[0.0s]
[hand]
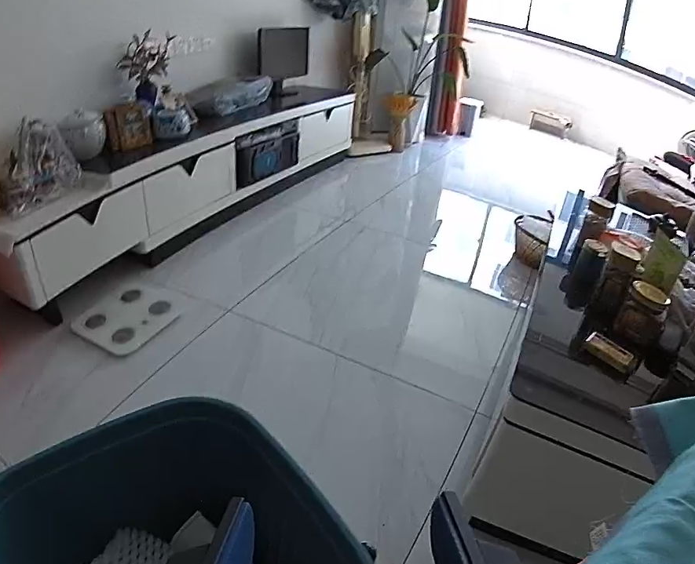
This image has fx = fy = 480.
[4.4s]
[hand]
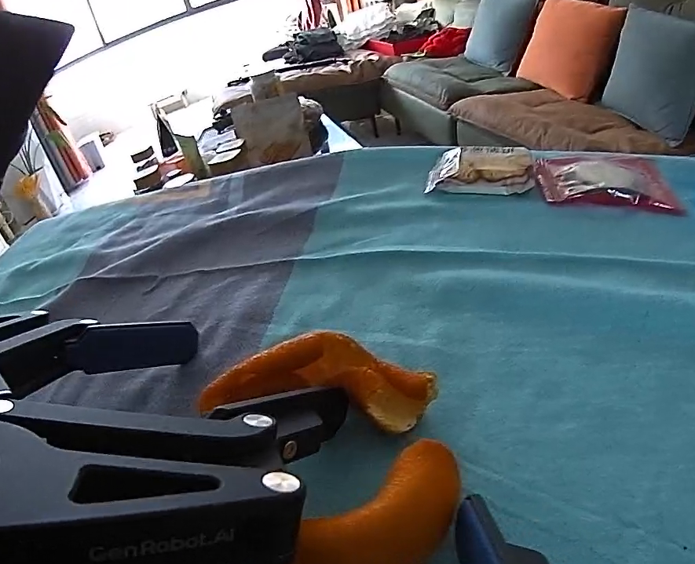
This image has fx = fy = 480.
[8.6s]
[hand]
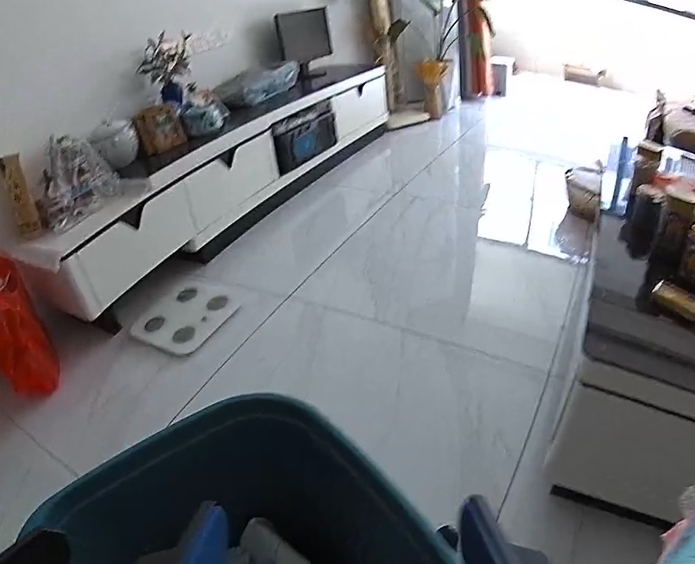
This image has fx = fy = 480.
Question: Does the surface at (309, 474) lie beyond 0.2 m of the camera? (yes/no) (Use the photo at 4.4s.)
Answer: no

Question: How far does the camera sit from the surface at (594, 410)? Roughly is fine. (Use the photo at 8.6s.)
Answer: 0.6 m

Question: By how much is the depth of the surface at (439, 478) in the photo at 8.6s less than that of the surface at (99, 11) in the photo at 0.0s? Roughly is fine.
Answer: 0.5 m

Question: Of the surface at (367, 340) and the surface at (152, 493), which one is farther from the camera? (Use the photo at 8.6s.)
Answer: the surface at (367, 340)

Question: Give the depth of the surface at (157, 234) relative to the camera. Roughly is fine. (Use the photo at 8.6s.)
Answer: 1.5 m

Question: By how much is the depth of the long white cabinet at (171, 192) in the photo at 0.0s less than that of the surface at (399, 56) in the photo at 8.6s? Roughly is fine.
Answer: 1.3 m

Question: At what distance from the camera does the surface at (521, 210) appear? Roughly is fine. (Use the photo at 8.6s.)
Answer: 1.9 m

